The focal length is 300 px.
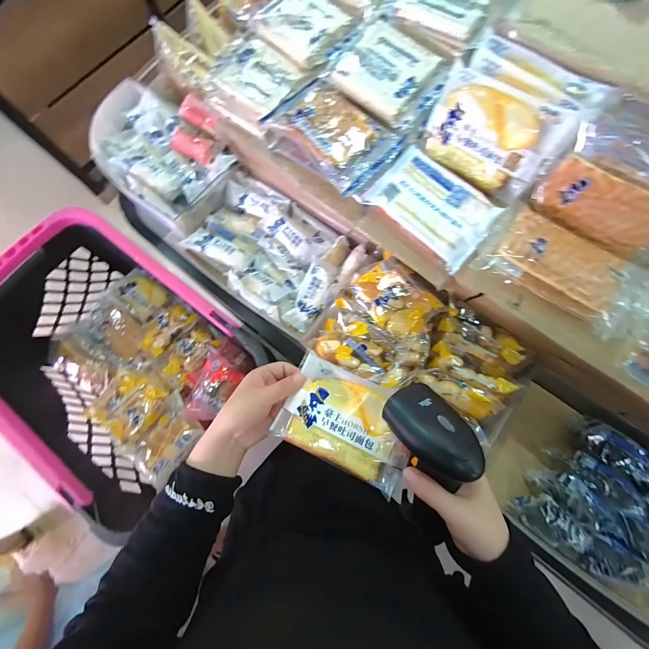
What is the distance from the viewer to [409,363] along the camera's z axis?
44.9 cm

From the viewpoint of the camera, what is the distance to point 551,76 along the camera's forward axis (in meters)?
0.33

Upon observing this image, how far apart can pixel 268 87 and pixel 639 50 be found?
1.368 ft

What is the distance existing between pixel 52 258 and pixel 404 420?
0.77 meters

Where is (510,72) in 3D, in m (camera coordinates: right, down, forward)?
(0.204, -0.276, 0.333)

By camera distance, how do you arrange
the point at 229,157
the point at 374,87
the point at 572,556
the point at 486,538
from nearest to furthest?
the point at 486,538
the point at 374,87
the point at 572,556
the point at 229,157

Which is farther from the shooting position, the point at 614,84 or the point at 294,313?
the point at 294,313

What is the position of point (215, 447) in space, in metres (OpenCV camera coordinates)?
(-0.114, 0.129, 0.318)

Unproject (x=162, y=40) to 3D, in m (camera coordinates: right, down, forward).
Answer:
(-0.304, -0.530, 0.566)

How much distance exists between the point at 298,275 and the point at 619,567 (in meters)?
0.59

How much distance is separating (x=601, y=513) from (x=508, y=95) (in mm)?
547

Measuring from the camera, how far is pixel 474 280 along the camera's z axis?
1.190ft

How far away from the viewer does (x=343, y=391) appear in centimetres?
33.8

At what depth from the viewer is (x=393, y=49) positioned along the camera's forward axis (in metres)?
0.38

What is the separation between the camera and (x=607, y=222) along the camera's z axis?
340 millimetres

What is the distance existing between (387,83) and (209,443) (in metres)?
0.47

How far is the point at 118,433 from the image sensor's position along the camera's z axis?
1.996 feet

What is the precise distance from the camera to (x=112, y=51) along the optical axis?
119.0 centimetres

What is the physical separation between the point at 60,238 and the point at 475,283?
0.78 meters

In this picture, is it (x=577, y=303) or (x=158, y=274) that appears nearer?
(x=577, y=303)

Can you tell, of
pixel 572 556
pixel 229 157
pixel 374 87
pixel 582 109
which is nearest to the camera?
pixel 582 109

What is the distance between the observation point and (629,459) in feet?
1.36

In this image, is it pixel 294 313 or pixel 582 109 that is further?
pixel 294 313
